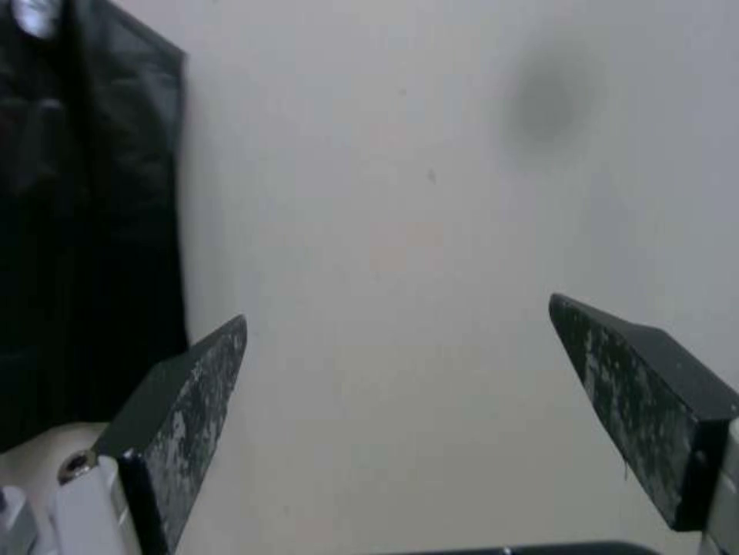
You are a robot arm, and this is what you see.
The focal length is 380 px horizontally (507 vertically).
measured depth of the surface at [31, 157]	38 cm
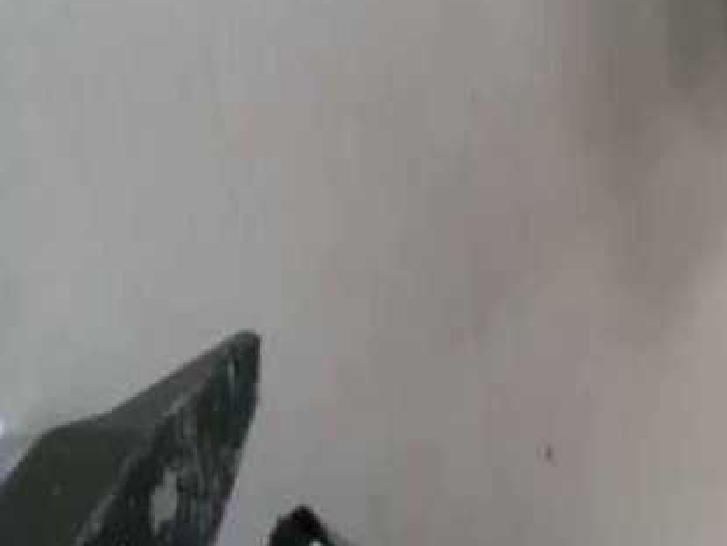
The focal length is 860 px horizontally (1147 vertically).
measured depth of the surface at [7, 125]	47 cm
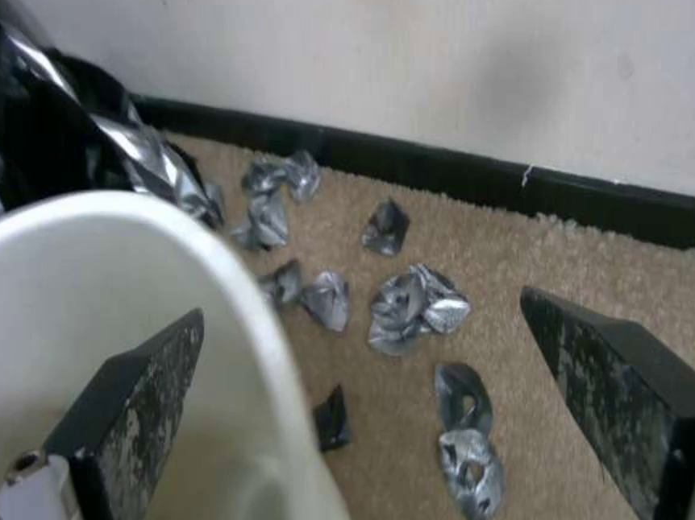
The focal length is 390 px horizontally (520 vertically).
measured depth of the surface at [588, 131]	36 cm
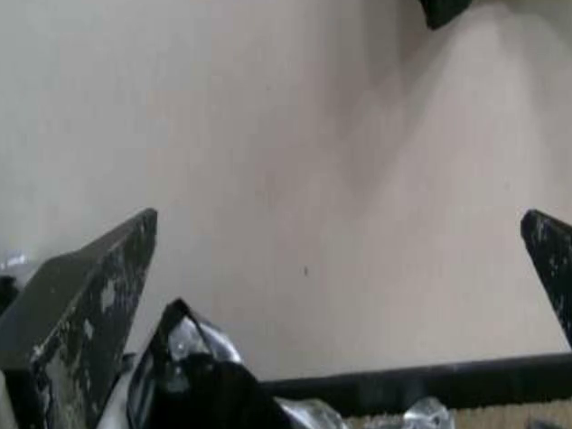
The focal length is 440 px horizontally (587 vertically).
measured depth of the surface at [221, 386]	39 cm
